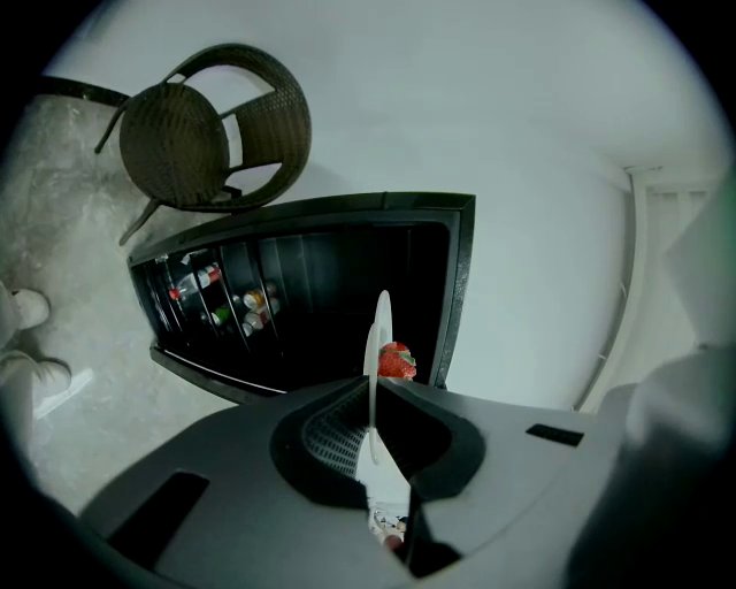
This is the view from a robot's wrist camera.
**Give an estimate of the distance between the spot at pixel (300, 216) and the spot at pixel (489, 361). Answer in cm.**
About 108.1 centimetres.

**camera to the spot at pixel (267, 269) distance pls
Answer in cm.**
About 52.7 centimetres.

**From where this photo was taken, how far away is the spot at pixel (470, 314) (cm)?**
About 75.3 centimetres.

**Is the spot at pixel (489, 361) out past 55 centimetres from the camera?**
Yep.

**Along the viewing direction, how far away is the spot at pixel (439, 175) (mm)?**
About 599 millimetres.

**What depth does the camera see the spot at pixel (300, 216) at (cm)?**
About 19.5 centimetres.

